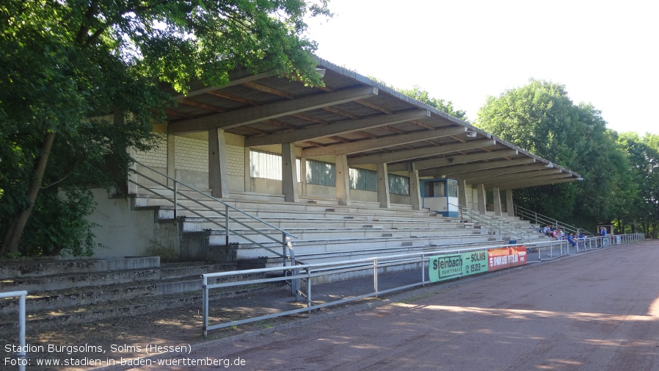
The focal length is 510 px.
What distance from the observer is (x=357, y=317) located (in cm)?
970

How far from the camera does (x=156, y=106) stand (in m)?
11.6

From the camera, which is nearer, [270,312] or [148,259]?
[270,312]

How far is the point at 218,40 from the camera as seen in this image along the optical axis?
1132 centimetres

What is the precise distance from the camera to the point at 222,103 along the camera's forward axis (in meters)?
16.9

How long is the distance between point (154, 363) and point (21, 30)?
612 cm

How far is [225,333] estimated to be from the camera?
7773 millimetres

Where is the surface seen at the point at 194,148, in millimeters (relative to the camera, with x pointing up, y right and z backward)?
(1439, -5178, -19547)

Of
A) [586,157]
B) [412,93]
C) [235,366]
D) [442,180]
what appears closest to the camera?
[235,366]

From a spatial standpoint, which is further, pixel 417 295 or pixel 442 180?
pixel 442 180

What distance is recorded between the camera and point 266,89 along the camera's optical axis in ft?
50.4

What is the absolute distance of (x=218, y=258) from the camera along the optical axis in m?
12.9

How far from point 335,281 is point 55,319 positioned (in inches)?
305

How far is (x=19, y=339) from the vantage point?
542cm

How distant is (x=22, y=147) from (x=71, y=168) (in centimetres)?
180

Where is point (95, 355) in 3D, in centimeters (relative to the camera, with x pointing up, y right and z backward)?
(-215, -297, -644)

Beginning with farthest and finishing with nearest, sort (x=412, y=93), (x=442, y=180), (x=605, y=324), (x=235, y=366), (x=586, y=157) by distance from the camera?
(x=412, y=93)
(x=586, y=157)
(x=442, y=180)
(x=605, y=324)
(x=235, y=366)

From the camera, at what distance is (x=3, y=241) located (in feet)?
37.3

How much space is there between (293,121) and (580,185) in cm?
3654

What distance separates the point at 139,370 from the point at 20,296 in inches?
62.4

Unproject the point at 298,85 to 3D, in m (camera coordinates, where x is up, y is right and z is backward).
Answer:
(2.98, -0.93, -15.17)

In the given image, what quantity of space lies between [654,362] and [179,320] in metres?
6.92

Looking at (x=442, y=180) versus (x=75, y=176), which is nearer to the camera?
(x=75, y=176)
